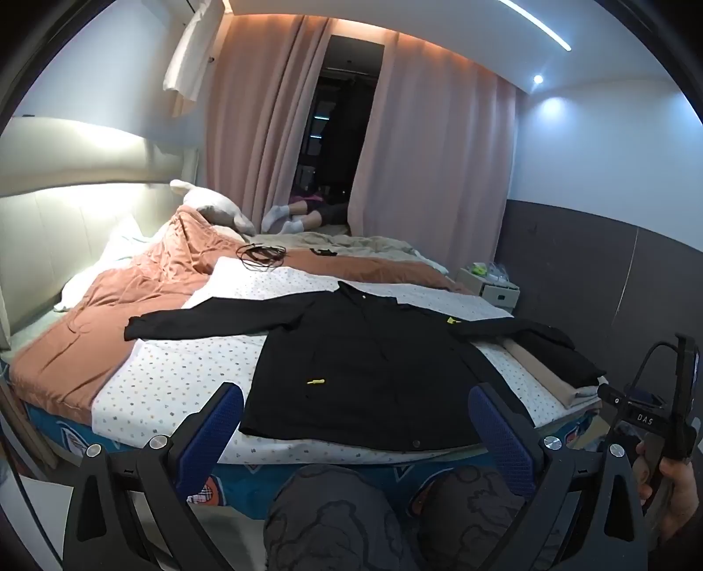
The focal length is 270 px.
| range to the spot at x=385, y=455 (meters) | 0.38 |
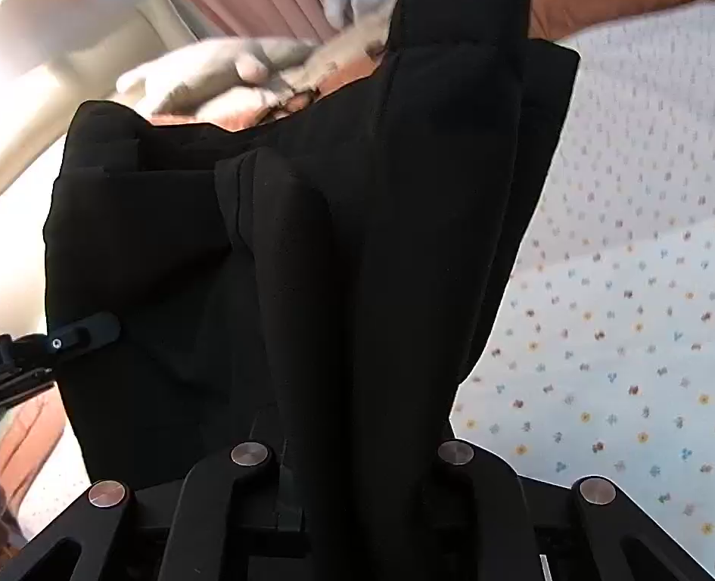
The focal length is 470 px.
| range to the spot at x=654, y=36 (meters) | 0.48 |
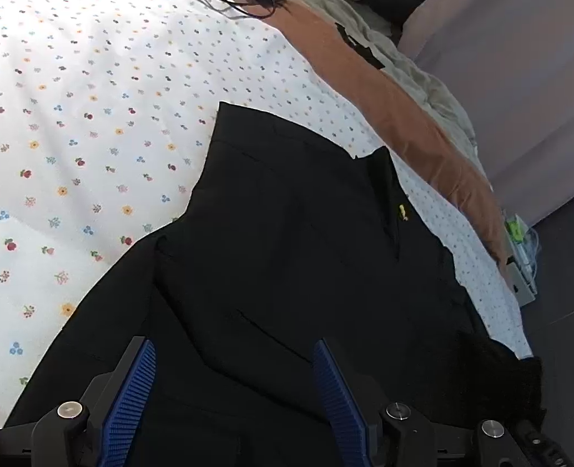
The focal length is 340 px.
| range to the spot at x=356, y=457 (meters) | 0.07 |
